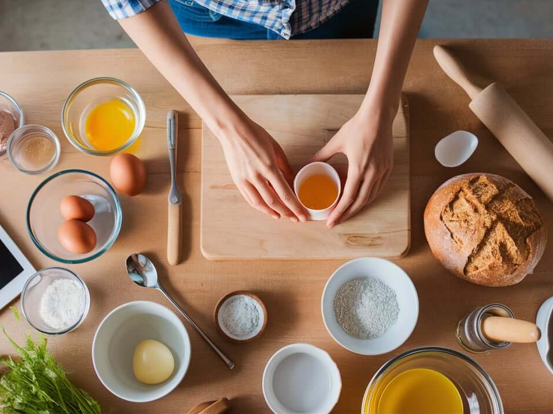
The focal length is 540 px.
the round bread loaf width estimate:
18.1 centimeters
the wooden rolling pin range from camera:
84.1 centimeters
object width the white ceramic bowl at (125,342):
15.3 centimeters
length estimate for the metal butter knife:
24.8 centimeters
dist the white ceramic bowl at (125,342) to the wooden rolling pin at (528,147):
69.7 centimeters
width of the metal butter knife:
1.9 centimeters
est. length of the metal spoon:
23.9 centimeters
